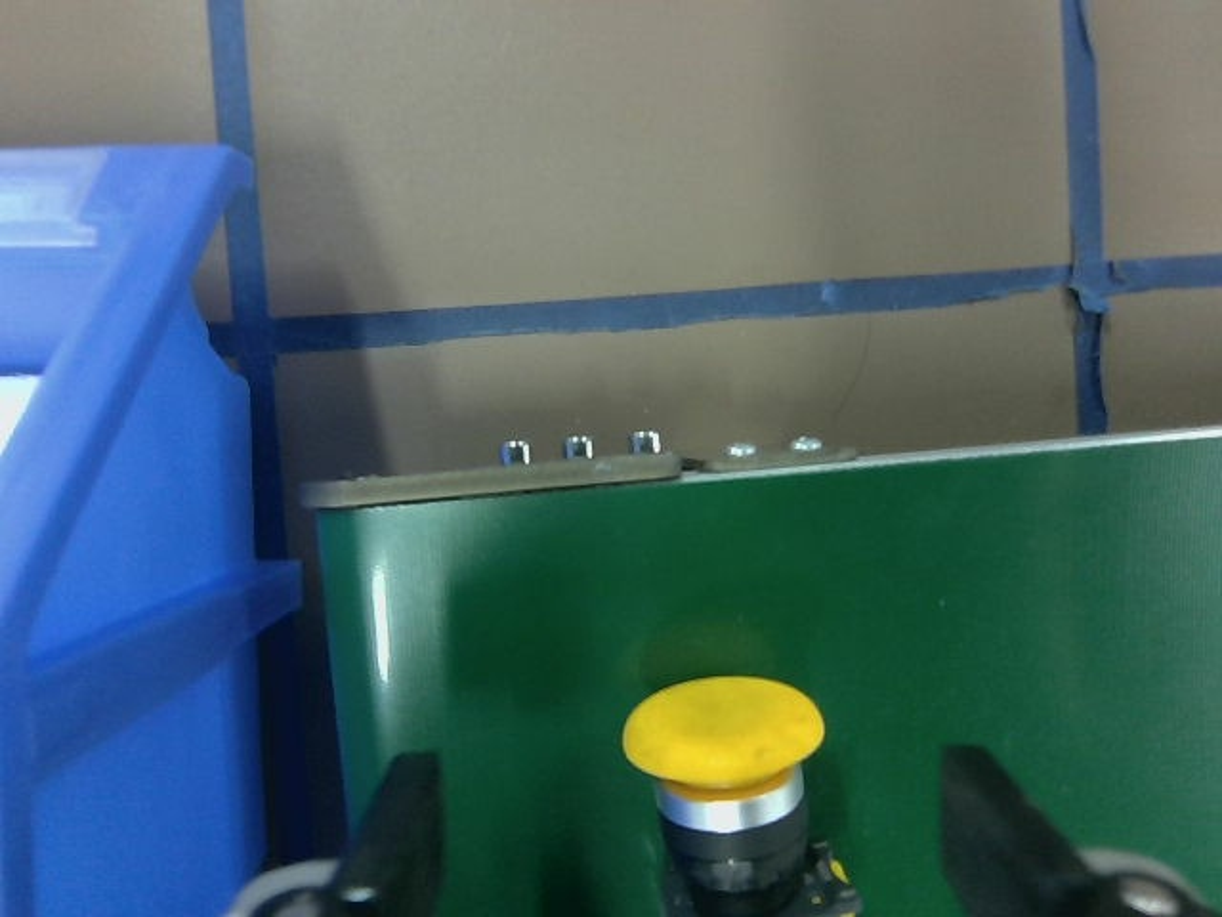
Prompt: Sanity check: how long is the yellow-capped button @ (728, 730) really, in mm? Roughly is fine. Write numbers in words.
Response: forty-one millimetres

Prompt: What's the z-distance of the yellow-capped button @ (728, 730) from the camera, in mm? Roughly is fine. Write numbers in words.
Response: one hundred seventy-seven millimetres

